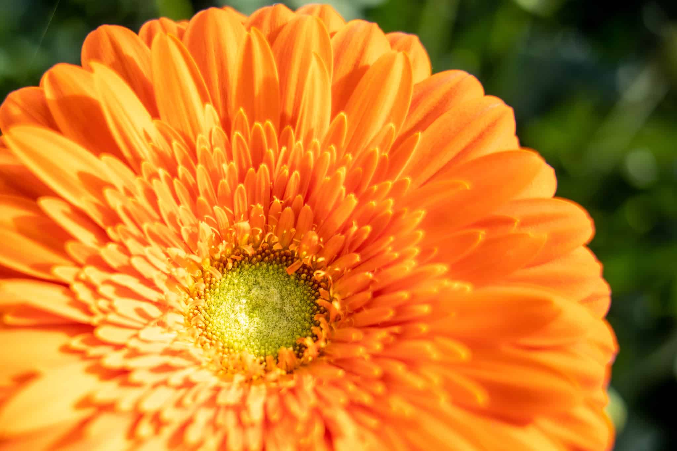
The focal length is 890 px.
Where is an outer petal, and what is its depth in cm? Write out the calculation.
Location: (300, 62)
Edges: (282, 127), (309, 16)
Size in the image = sqrt((309 - 282)**2 + (127 - 16)**2) = 114 px
Real size ~ 1.7 cm
Depth = focal length * real size / size in the image = 890 * 1.7 / 114 = 13.3 cm
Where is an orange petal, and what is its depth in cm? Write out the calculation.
Location: (481, 189)
Edges: (424, 226), (536, 154)
Size in the image = sqrt((536 - 424)**2 + (226 - 154)**2) = 133 px
Real size ~ 1.9 cm
Depth = focal length * real size / size in the image = 890 * 1.9 / 133 = 12.7 cm
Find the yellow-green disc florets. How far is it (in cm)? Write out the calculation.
Location: (258, 305)
Edges: (191, 314), (319, 295)
Size in the image = sqrt((319 - 191)**2 + (314 - 295)**2) = 129 px
Real size ~ 2.2 cm
Depth = focal length * real size / size in the image = 890 * 2.2 / 129 = 15.2 cm
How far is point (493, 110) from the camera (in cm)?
12.9
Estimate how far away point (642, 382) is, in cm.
18.4
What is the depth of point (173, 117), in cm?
12.9
